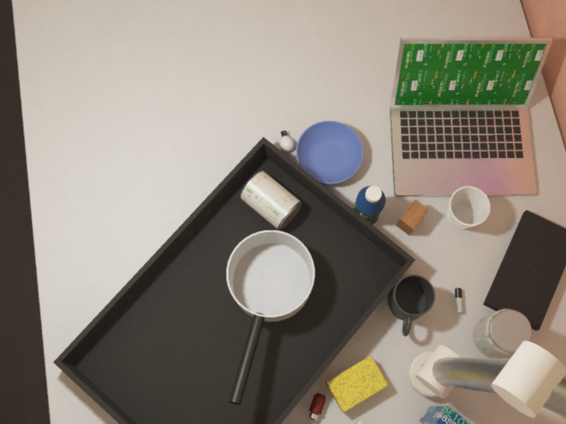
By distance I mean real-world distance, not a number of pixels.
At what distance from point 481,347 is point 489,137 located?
1.501ft

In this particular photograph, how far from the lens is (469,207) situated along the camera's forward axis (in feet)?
4.892

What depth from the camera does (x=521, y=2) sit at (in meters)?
1.641

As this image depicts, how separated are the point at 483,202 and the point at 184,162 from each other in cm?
63.4

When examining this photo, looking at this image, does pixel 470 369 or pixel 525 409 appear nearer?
pixel 525 409

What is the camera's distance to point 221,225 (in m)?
1.486

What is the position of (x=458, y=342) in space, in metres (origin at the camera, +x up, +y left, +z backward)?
(-0.265, -0.356, -1.420)

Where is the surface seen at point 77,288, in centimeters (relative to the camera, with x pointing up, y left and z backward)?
(-15.7, 41.9, -145.6)

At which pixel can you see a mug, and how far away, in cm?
(411, 299), 144.0 cm

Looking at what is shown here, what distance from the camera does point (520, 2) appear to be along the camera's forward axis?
162.7 cm

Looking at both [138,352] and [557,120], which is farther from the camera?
[557,120]

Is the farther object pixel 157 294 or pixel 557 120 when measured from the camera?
pixel 557 120

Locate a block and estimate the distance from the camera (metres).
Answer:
(412, 217), 1.434 metres

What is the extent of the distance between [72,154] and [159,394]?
0.544 m

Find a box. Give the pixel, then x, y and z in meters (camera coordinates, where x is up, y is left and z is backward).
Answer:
(531,268), at (-0.117, -0.512, -1.435)

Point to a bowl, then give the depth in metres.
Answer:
(329,151), 1.527 metres

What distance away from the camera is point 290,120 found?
155.2cm

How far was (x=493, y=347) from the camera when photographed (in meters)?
1.315

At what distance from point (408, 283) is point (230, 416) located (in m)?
0.447

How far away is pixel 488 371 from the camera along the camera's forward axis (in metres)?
0.988

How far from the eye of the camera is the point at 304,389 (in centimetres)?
132.6
